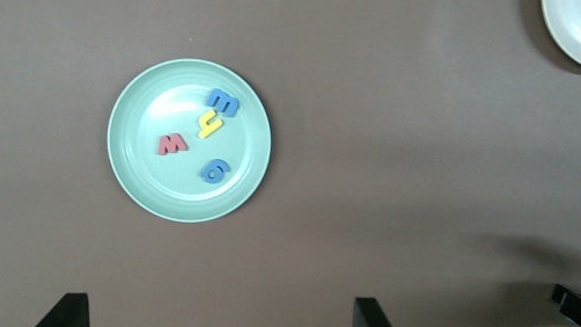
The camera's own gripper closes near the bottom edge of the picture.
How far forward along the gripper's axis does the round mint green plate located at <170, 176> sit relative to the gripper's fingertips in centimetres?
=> Approximately 40.9 cm.
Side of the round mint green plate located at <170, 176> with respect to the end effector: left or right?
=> Left.
